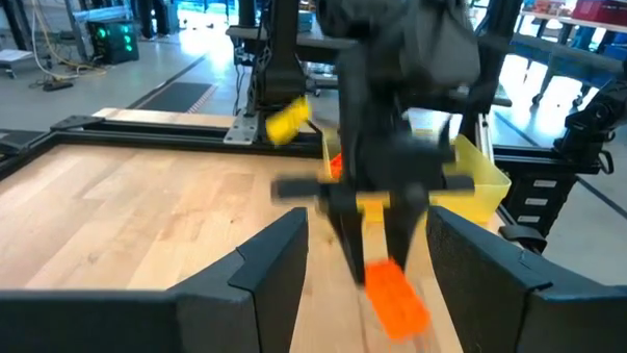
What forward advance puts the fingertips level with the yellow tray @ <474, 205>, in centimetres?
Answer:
It's 32.2 centimetres.
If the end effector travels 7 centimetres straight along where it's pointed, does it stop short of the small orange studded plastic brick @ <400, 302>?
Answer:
Yes.
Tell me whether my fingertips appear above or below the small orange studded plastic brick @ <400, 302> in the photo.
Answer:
In the photo, the fingertips are above the small orange studded plastic brick @ <400, 302>.
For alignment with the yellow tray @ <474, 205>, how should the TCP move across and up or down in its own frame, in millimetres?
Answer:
In the gripper's own frame, pointing the fingers straight at the yellow tray @ <474, 205> calls for a shift of 180 millimetres right and 150 millimetres down.
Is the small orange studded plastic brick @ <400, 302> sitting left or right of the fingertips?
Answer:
For the small orange studded plastic brick @ <400, 302>, it's right.
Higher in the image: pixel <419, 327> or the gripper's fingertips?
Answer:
The gripper's fingertips are higher in the image.
